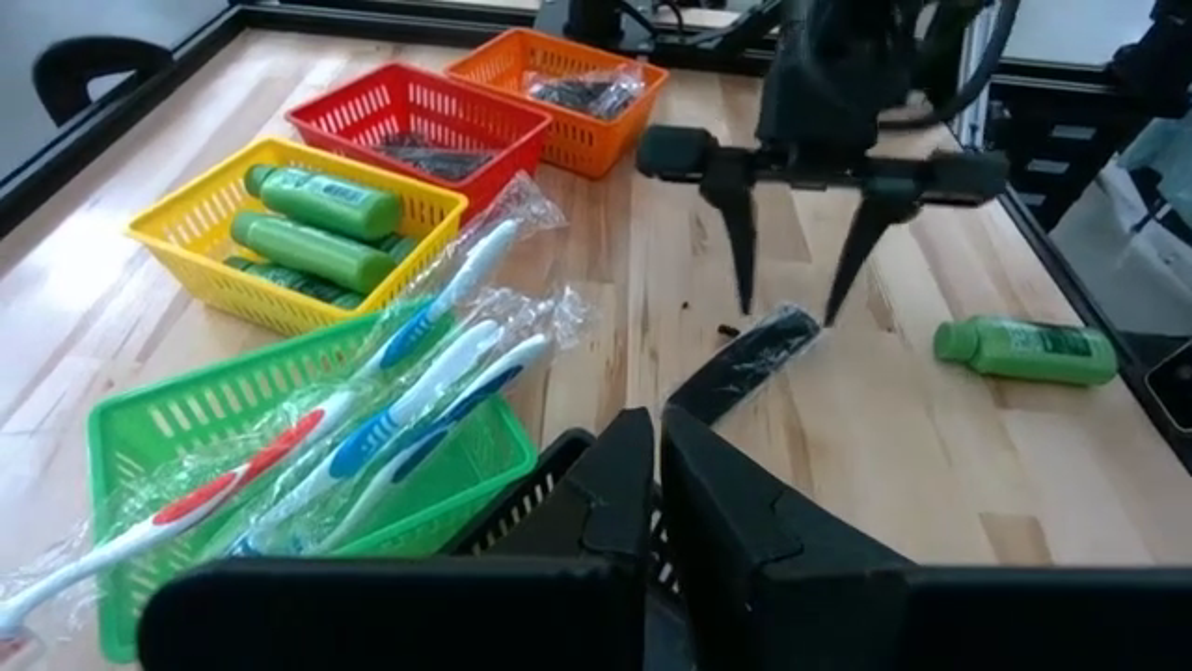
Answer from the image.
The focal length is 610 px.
**Question:** Any idea how wide the green bottle located at 1008,347 is in centimeters? Use a full sentence.
**Answer:** The span of the green bottle located at 1008,347 from edge to edge is 3.4 centimeters.

**Question:** i need the depth for the green bottle located at 1008,347
(Unit: centimeters) Use a full sentence.
**Answer:** Along the camera's viewing axis, the green bottle located at 1008,347 is 36.5 centimeters out.

